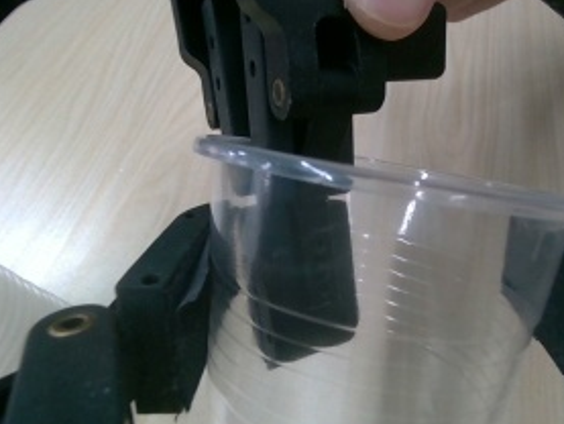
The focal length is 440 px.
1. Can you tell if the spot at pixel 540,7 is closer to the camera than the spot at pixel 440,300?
No.
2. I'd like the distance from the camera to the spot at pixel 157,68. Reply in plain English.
It's roughly 36.2 cm from the lens.
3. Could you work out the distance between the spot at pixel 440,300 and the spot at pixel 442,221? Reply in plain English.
They're about 1.2 cm apart.
